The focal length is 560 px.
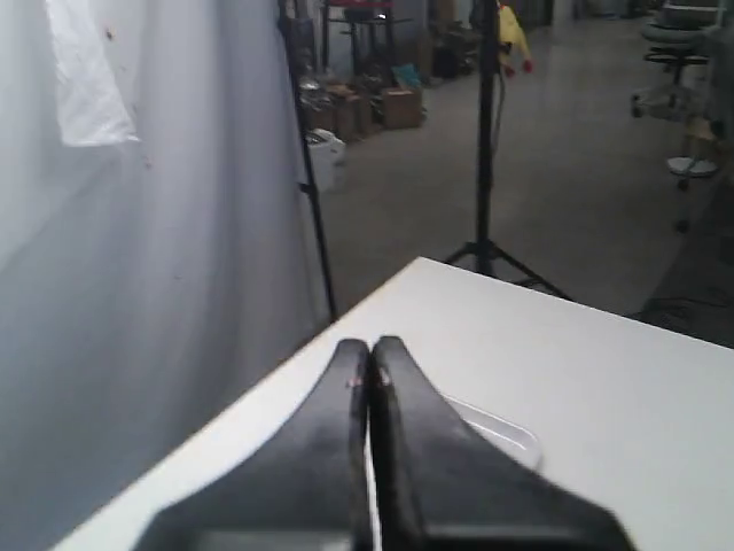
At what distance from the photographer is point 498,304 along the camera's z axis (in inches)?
35.43

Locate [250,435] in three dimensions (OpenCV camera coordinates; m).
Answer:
(-0.139, 0.225, 0.691)

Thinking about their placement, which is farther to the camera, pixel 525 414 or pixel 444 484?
pixel 525 414

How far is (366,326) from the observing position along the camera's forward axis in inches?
34.18

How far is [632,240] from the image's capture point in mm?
2456

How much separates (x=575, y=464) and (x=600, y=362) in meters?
0.187

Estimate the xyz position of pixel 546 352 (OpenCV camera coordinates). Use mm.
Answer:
(252, 142, 785)

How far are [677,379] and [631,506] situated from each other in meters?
0.222

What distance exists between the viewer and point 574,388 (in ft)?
2.362

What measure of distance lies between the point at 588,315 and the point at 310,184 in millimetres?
844

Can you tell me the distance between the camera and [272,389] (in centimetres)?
75.9

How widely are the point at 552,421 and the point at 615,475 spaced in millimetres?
91

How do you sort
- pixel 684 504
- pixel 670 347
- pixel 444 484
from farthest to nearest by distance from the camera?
pixel 670 347
pixel 684 504
pixel 444 484

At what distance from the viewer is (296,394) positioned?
0.746 meters

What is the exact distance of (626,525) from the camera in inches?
21.70

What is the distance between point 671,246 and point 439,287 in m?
1.849

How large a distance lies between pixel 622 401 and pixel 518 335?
167 millimetres

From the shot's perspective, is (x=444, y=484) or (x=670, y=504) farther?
(x=670, y=504)

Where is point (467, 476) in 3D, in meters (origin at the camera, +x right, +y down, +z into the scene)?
(0.012, 0.027, 0.067)

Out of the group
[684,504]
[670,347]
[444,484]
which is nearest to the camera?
[444,484]

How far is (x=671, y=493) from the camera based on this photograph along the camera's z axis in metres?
0.578

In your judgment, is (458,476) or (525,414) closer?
(458,476)

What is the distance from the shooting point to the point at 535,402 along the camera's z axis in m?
0.702
